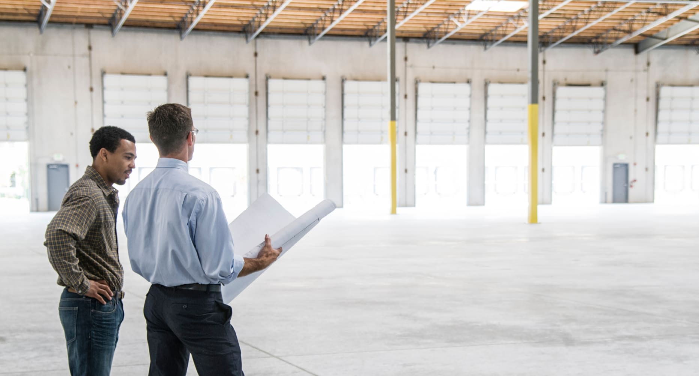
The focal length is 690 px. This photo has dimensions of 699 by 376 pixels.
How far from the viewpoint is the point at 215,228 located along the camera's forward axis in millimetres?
2805

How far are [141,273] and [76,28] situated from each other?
27.4m

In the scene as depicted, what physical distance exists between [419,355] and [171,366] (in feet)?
8.97

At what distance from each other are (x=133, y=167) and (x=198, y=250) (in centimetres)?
100

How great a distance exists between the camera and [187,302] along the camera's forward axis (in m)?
2.89

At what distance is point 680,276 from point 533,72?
1145 cm

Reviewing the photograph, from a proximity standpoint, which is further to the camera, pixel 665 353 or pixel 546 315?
pixel 546 315

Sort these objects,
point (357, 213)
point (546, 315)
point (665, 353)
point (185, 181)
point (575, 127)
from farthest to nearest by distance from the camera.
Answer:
1. point (575, 127)
2. point (357, 213)
3. point (546, 315)
4. point (665, 353)
5. point (185, 181)

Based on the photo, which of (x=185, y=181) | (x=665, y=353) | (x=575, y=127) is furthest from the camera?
(x=575, y=127)

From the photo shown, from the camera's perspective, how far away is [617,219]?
2233cm

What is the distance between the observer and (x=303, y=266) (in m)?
11.3

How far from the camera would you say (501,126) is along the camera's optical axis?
32344 millimetres

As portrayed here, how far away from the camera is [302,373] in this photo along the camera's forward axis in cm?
493

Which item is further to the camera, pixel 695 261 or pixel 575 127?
pixel 575 127

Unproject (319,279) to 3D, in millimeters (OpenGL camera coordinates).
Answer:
(-422, -1293, -9758)

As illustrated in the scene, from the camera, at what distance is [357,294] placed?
330 inches

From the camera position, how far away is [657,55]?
111ft

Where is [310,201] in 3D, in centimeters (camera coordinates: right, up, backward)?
(-186, -64, -3297)

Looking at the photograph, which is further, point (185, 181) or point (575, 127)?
point (575, 127)

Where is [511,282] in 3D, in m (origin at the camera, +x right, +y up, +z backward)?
(2.19, -1.28, -9.29)

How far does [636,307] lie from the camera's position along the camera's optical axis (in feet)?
24.4

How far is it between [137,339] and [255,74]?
24.7 metres

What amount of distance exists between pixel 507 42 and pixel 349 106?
833cm
